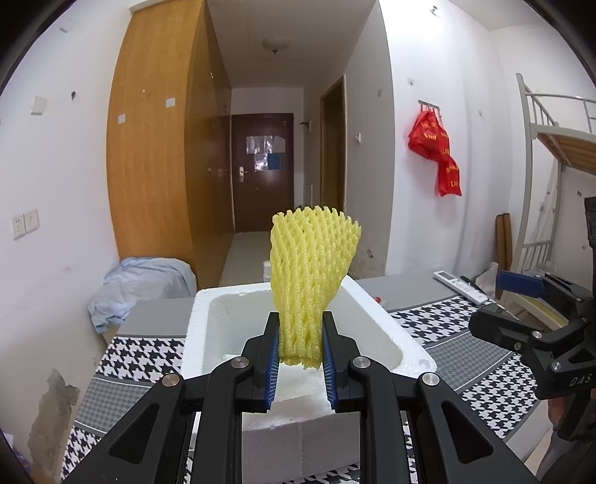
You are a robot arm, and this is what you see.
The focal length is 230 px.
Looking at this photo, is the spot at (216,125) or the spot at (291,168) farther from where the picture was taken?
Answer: The spot at (291,168).
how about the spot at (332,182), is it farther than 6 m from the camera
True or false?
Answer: False.
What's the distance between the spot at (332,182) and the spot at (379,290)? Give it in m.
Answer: 2.38 m.
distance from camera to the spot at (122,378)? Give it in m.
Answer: 0.26 m.
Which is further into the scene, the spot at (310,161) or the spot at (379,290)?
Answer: The spot at (310,161).
